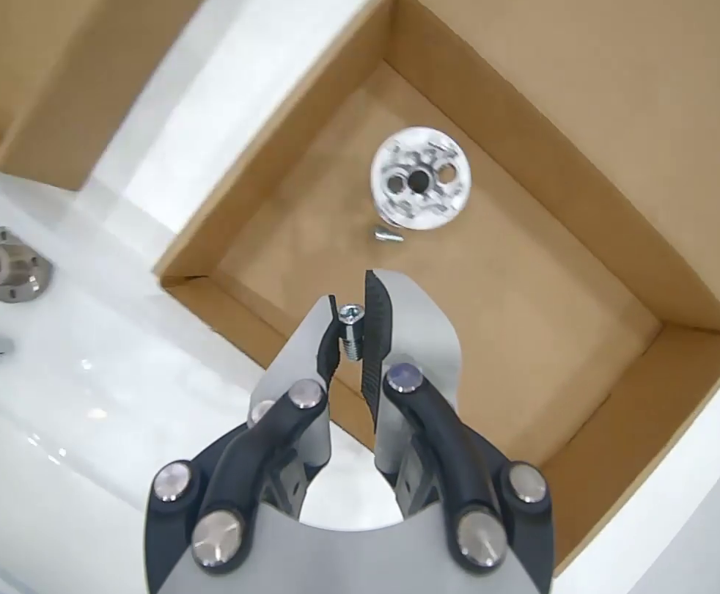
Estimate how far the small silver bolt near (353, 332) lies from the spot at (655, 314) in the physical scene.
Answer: 11.3 in
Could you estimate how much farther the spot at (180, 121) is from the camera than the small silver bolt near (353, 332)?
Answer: 5.2 in
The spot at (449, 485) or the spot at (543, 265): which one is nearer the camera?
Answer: the spot at (449, 485)
